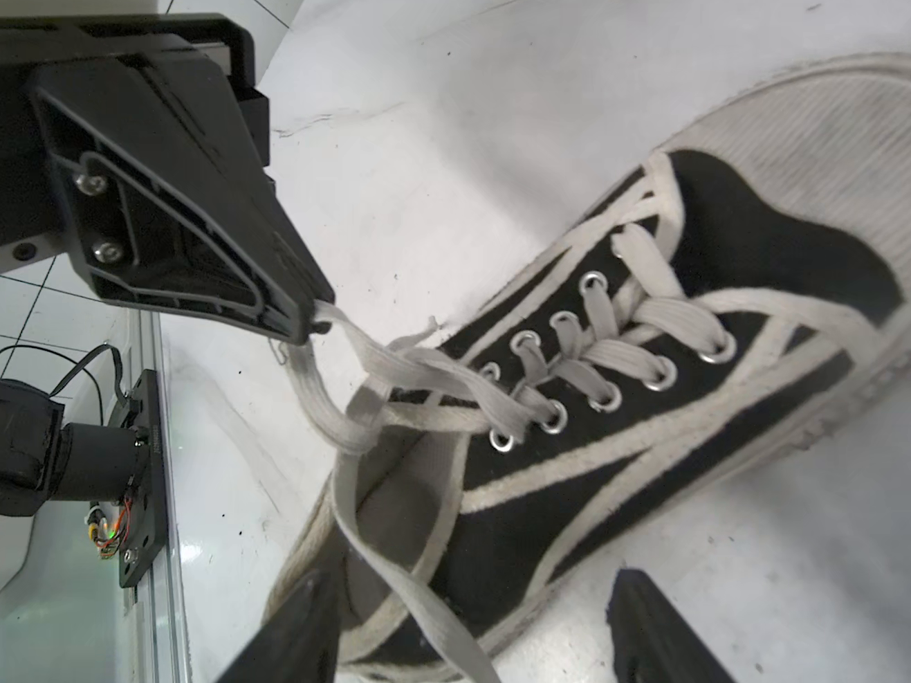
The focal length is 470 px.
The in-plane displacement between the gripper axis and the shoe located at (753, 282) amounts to 6.9 cm to the right and 4.6 cm up.
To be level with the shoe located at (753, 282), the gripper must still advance 4.7 cm.
